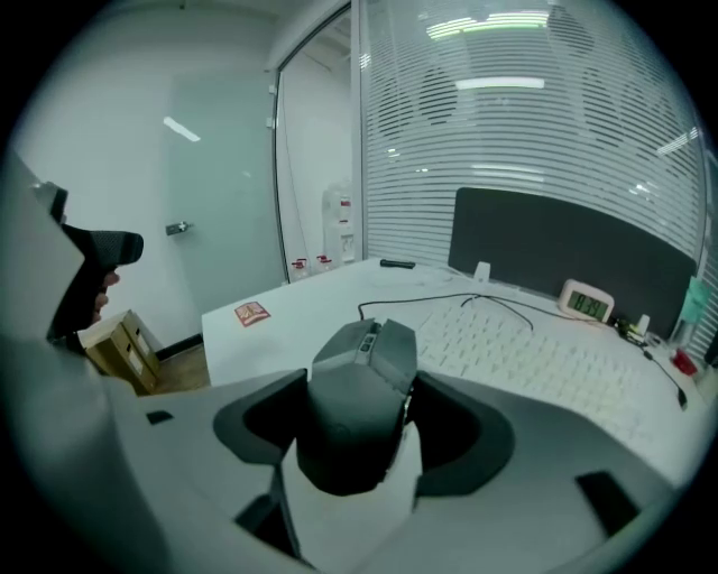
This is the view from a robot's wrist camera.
Is the surface at (381, 222) set back farther from the camera than the surface at (245, 161)? Yes or no?
No.
What's the camera's distance to the surface at (273, 203)?
The depth is 1191 mm.
Would you say the surface at (307, 248) is behind the surface at (427, 260), depth-wise, from the camera's view? Yes or no?
Yes.
How far away from the viewer does the surface at (286, 390) sit?
79 mm or so.
